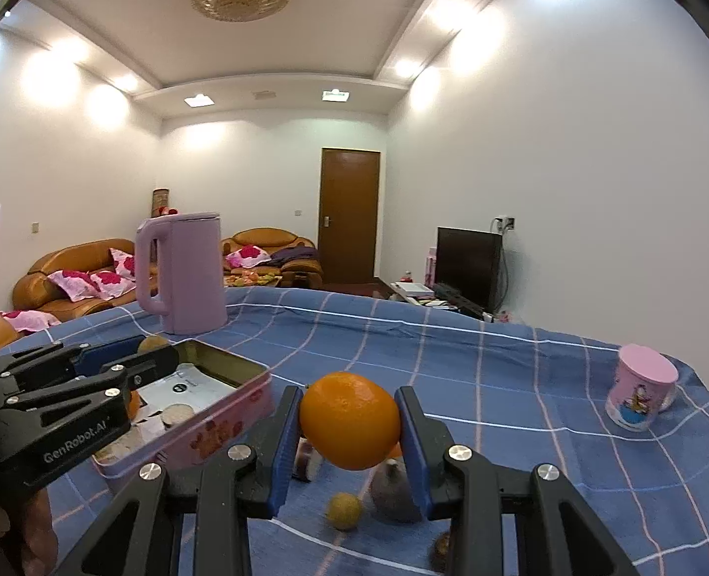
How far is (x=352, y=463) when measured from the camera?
3.68 inches

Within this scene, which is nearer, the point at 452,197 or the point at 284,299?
the point at 284,299

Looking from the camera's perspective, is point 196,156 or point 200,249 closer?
point 200,249

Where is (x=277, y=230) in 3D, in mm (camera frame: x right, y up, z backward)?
(-1055, 806, -4060)

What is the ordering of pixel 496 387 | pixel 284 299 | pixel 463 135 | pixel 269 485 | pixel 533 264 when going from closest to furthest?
pixel 269 485, pixel 496 387, pixel 284 299, pixel 533 264, pixel 463 135

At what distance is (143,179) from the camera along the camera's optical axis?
344.1 centimetres

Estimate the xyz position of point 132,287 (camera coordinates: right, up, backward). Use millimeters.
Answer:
(-2003, 54, -2228)

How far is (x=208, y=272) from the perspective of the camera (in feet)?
1.636

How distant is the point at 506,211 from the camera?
5.260 ft

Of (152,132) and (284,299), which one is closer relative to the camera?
(284,299)

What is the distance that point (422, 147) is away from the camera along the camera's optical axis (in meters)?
2.904

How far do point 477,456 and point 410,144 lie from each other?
143.92 inches

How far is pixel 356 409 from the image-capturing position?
0.097 meters

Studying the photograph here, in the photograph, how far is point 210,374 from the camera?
13.93 inches

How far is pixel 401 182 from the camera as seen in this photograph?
12.024 ft

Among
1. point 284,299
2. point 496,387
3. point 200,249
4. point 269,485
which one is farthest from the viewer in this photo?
point 284,299

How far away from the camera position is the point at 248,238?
387.8 centimetres

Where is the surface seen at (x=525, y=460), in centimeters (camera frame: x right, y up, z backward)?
(16.1, -15.6, -21.6)

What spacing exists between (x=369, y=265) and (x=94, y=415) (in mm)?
4623

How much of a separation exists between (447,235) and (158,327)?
6.362ft

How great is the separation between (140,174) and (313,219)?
2.712m

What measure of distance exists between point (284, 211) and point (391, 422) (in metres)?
4.435

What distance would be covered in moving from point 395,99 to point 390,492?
445.1 centimetres
